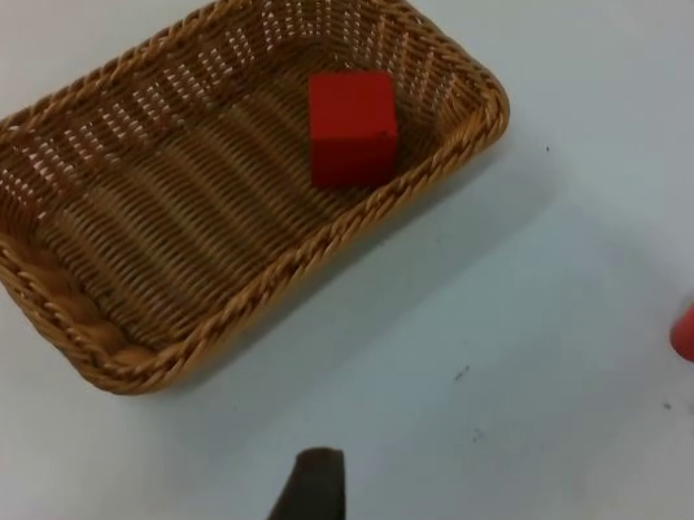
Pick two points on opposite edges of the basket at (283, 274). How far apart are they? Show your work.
Real size ~ 29.6 cm
Edges: (16, 302), (411, 5)
Size in pixels = sqrt((411 - 16)**2 + (302 - 5)**2) = 494 px
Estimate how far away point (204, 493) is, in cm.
41.7
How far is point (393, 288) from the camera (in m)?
0.48
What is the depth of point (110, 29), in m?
0.58
